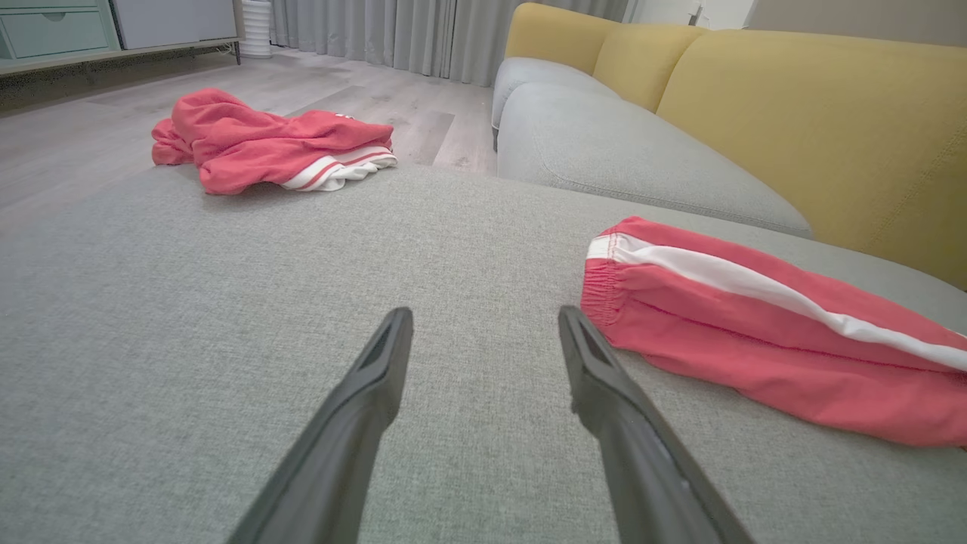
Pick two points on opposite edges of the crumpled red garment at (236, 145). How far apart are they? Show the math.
Real span ~ 22.8 cm
Edges: (153, 129), (373, 173)
Span in the image = sqrt((373 - 153)**2 + (173 - 129)**2) = 224 px
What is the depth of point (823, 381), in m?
0.206
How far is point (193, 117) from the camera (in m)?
0.311
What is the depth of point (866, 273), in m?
0.401
